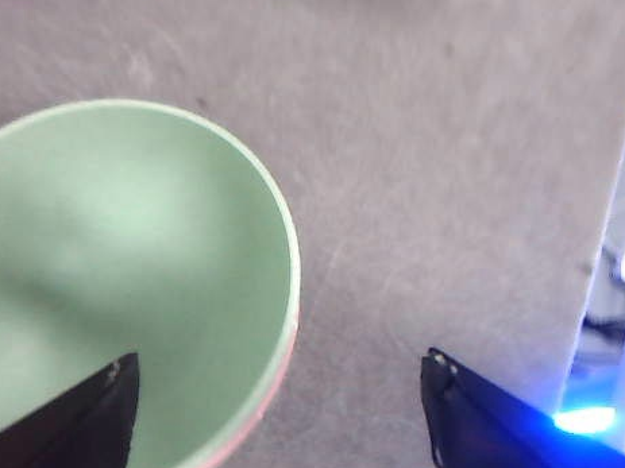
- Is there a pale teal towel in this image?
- No
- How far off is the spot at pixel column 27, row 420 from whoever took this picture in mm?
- Roughly 80 millimeters
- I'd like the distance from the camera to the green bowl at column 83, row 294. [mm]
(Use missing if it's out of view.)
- Roughly 282 millimeters
